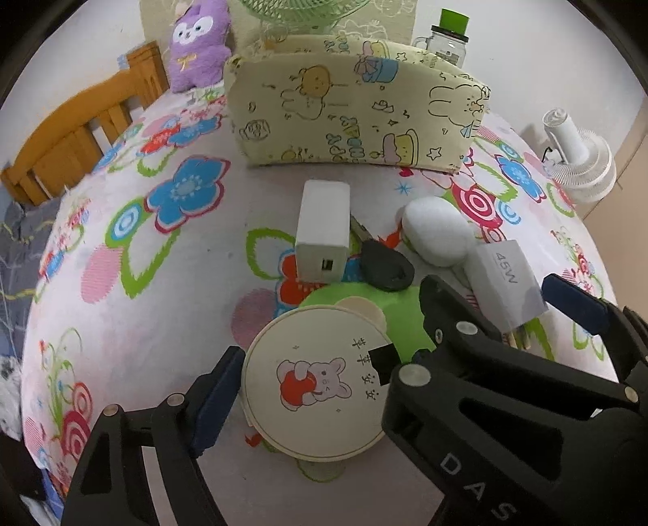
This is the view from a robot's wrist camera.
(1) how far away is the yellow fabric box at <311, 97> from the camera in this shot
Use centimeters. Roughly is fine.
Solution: Approximately 13 centimeters.
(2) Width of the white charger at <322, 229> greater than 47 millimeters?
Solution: No.
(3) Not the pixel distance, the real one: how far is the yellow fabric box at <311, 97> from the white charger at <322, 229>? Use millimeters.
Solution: Approximately 99 millimeters.
